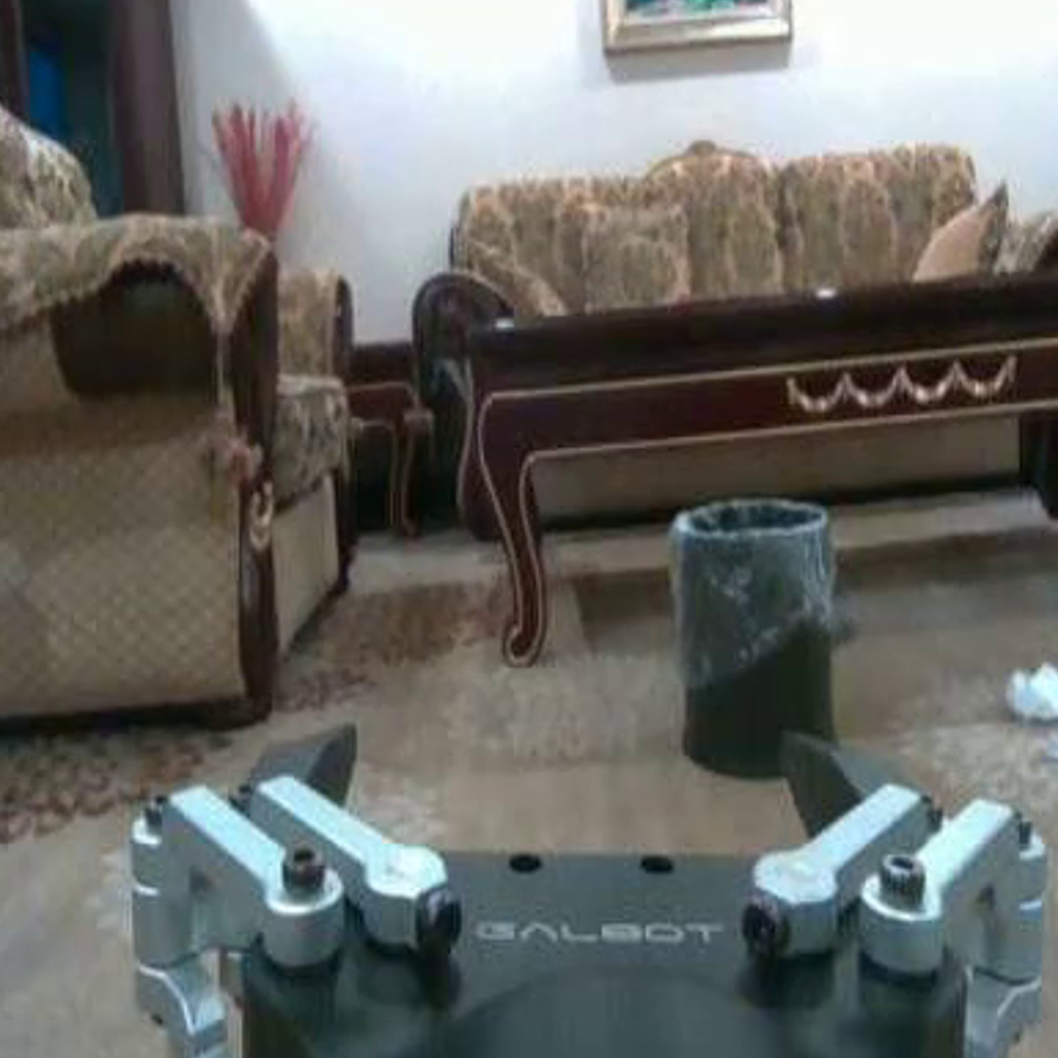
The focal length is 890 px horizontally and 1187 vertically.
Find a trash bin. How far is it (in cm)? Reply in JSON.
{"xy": [754, 570], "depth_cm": 119.3}
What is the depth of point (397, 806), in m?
1.241
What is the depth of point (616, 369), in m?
1.707
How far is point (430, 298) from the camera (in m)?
2.788
